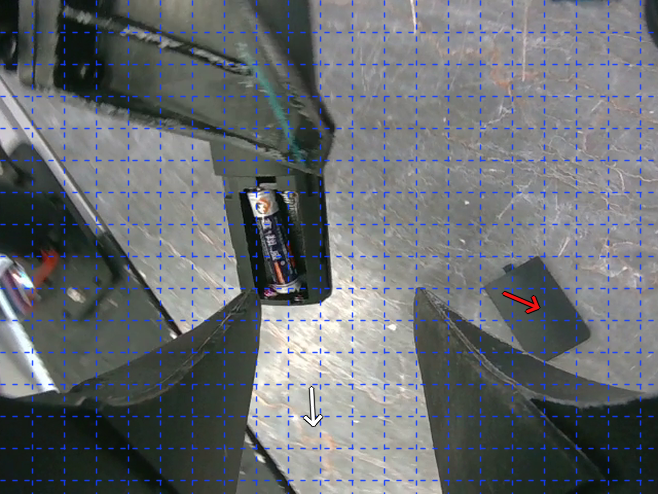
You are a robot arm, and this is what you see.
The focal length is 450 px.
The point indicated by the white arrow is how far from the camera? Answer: Looks like 30.2 centimeters.
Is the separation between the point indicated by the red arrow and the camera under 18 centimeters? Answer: No
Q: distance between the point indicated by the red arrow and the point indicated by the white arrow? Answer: Just about 16.5 centimeters.
